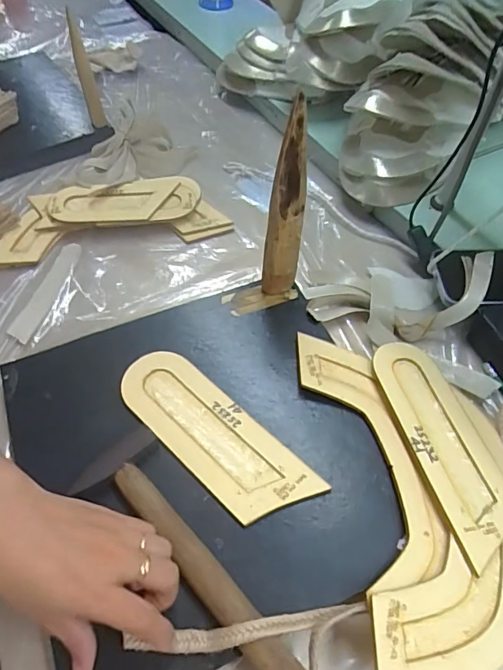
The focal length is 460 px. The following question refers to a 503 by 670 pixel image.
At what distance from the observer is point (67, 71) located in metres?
0.803

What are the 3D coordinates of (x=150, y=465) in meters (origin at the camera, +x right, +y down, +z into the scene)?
(-0.083, 0.107, 0.378)

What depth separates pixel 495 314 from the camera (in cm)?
48.1

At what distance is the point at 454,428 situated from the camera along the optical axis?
1.337ft

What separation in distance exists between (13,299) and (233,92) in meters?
0.490

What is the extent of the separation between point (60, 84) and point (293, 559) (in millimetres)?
797

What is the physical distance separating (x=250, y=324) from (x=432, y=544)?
0.249 meters

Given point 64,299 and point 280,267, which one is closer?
point 280,267

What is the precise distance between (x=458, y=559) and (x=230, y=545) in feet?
0.548

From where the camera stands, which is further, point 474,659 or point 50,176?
point 50,176

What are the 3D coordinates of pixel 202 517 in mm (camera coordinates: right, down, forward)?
(-39, 143, 359)

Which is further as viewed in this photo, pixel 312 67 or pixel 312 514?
pixel 312 67

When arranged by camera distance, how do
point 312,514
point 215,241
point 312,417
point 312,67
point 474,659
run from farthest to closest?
point 312,67
point 215,241
point 312,417
point 312,514
point 474,659

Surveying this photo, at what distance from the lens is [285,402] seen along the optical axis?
41.7cm

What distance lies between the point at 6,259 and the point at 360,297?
1.351 ft

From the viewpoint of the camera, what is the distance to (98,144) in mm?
642

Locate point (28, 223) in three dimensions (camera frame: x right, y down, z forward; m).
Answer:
(-0.278, -0.140, 0.574)

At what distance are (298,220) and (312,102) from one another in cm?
37.2

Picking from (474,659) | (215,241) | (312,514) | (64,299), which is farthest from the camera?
(215,241)

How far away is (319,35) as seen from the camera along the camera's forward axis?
24.93 inches

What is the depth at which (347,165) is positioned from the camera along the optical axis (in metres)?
0.605

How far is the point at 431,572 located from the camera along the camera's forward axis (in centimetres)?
32.6

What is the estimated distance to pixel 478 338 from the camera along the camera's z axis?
487 millimetres
